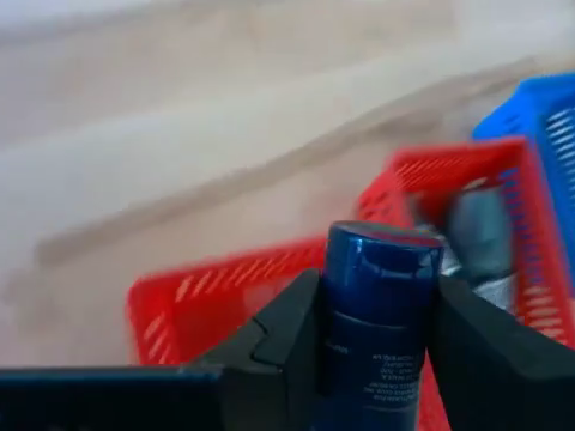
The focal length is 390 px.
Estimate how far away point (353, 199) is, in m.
0.266
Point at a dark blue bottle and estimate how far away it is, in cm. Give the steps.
Location: (382, 258)
Opposite edges: (325, 324), (424, 337)
Size in pixels = √((424 - 325)² + (337 - 324)²) = 100 px
True size ≈ 2.3 cm
Distance = focal length × true size / size in pixels = 390 × 2.3 / 100 = 9.0 cm
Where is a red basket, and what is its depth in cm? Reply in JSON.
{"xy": [427, 172], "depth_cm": 23.1}
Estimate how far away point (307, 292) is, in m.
0.088
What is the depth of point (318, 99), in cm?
26.8
